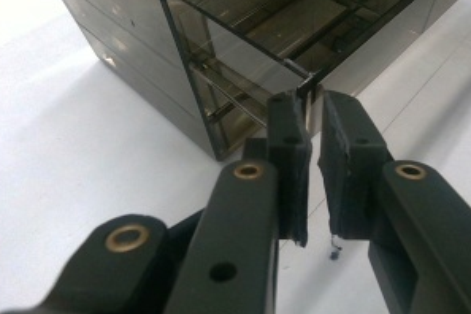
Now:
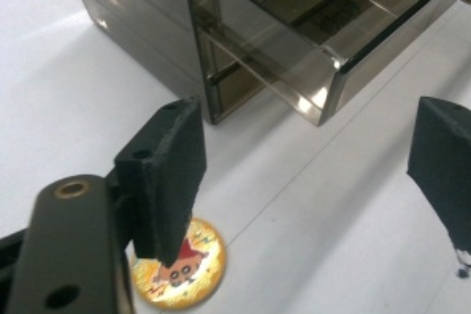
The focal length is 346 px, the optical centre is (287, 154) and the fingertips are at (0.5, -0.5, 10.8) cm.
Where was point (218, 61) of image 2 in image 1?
[218, 96]
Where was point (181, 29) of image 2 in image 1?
[174, 68]
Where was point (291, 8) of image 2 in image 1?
[295, 32]
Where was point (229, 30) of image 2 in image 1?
[224, 67]
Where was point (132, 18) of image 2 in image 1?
[130, 55]
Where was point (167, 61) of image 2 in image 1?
[168, 98]
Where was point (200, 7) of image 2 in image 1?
[193, 43]
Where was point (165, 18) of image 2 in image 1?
[158, 57]
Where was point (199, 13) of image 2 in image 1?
[190, 51]
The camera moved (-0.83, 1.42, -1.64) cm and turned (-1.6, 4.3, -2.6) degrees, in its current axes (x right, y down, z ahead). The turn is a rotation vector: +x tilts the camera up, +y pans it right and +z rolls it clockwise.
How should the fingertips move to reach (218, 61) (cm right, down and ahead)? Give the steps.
Same point in image 1: (218, 96)
Lens distortion: small
With the camera's turn undone = (218, 96) rotated by (1.6, -4.3, 2.6) degrees = (193, 81)
Disparity in x = 193 - 218 = -25 px
Pixels from centre = 193 - 287 = -94 px
Depth = (focal length * move right - pixels from centre * move ahead) / disparity = (346 * (-0.83) - (-94) * (-1.64)) / (-25) = (-287.18 - 154.16) / (-25) = -441.34 / (-25) = 17.7 cm
Right of the camera = (x - centre x) * depth / focal length = (218 - 287) * 17.7 / 346 = -3.5 cm
Down from the camera = (y - centre y) * depth / focal length = (61 - 154) * 17.7 / 346 = -4.8 cm
From the fingertips = (right, down, depth) - fingertips = (-3.5, -4.8, 17.7) - (0.5, -0.5, 10.8) = (-4.0, -4.3, 6.9) cm
Between the fingers? no
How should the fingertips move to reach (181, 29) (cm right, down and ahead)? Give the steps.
Same point in image 1: (174, 68)
Lens distortion: small
With the camera's turn undone = (174, 68) rotated by (1.6, -4.3, 2.6) degrees = (148, 49)
Disparity in x = 148 - 181 = -33 px
Pixels from centre = 148 - 287 = -139 px
Depth = (focal length * move right - pixels from centre * move ahead) / disparity = (346 * (-0.83) - (-139) * (-1.64)) / (-33) = (-287.18 - 227.96) / (-33) = -515.14 / (-33) = 15.6 cm
Right of the camera = (x - centre x) * depth / focal length = (181 - 287) * 15.6 / 346 = -4.8 cm
Down from the camera = (y - centre y) * depth / focal length = (29 - 154) * 15.6 / 346 = -5.6 cm
From the fingertips = (right, down, depth) - fingertips = (-4.8, -5.6, 15.6) - (0.5, -0.5, 10.8) = (-5.3, -5.1, 4.8) cm
Between the fingers? no
